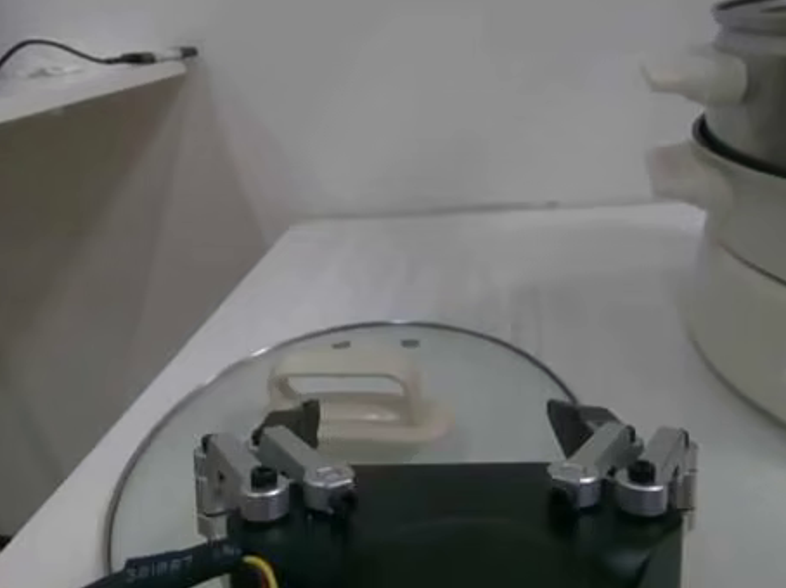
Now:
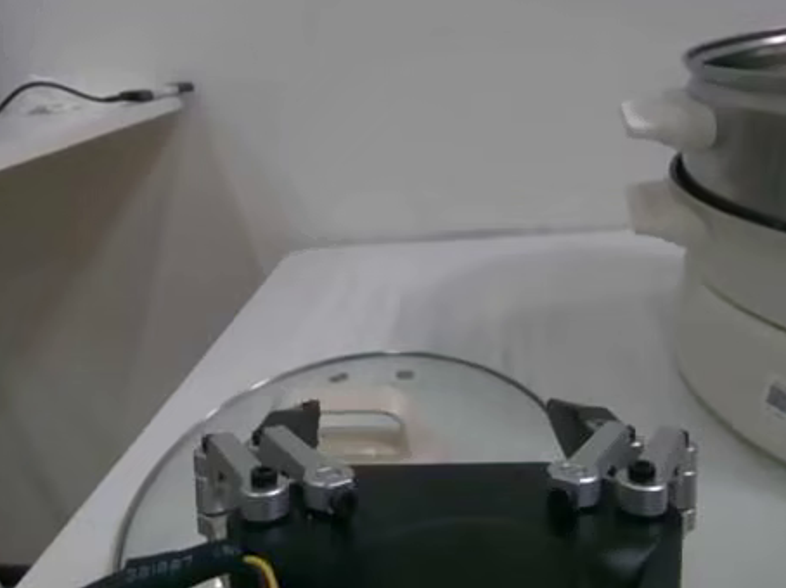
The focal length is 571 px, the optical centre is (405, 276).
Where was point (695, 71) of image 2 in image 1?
[724, 23]
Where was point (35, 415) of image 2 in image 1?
[36, 387]
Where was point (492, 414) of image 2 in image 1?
[499, 384]
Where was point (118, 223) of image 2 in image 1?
[120, 192]
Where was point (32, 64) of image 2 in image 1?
[32, 28]
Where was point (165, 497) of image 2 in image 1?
[158, 468]
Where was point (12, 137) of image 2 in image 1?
[9, 94]
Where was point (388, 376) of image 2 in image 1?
[393, 344]
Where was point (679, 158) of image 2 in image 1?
[703, 120]
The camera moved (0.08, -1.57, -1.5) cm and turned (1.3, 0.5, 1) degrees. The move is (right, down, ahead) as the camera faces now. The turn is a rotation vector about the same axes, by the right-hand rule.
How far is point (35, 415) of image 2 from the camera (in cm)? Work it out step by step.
Same point in image 1: (36, 387)
Lens distortion: small
Without the rotation = (36, 387) rotated by (-1.3, -0.5, -1) degrees = (29, 408)
Disparity in y = 408 - 415 = -7 px, too small to triangulate
Depth ≈ 92.9 cm
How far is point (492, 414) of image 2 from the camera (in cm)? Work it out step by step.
Same point in image 1: (499, 384)
Lens distortion: small
Without the rotation = (499, 384) rotated by (-1.3, -0.5, -1) degrees = (496, 396)
Disparity in y = 396 - 414 = -18 px
Pixels from centre = 396 - 276 = 120 px
Depth = (focal length · move down - pixels from centre · move ahead) / disparity = (571 · (-1.57) - 120 · (-1.5)) / (-18) = (-896.47 - (-180)) / (-18) = -716.47 / (-18) = 39.8 cm
